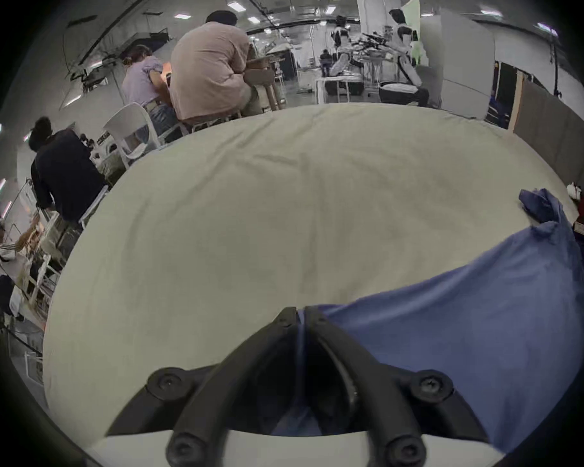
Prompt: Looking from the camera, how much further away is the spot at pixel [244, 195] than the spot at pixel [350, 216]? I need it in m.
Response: 0.055m.

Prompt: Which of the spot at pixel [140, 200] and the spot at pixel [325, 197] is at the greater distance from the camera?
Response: The spot at pixel [140, 200].

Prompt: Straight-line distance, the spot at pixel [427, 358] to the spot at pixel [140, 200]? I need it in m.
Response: 0.534m.

